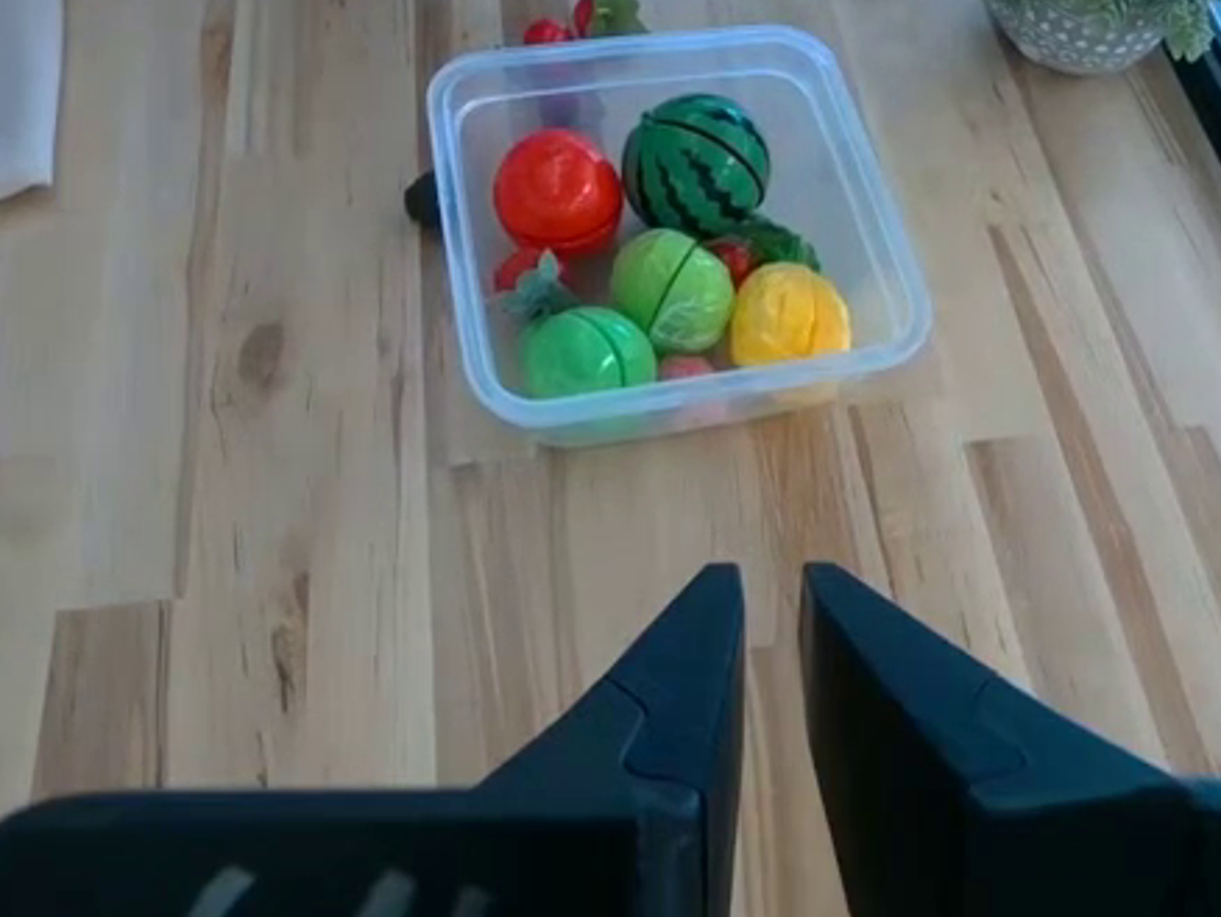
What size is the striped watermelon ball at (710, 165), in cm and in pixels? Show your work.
Actual span ≈ 6.4 cm
Edges: (623, 165), (770, 165)
Span in the image = 770 - 623 = 147 px
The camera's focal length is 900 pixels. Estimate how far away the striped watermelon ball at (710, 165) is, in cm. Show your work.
Distance = focal length × actual span / span in the image = 900 × 6.4 / 147 = 39.2 cm
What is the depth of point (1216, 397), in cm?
42.9
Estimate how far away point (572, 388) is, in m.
0.362
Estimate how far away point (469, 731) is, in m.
0.334
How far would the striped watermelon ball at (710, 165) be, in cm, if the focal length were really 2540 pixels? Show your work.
Distance = focal length × actual span / span in the image = 2540 × 6.4 / 147 = 110.6 cm
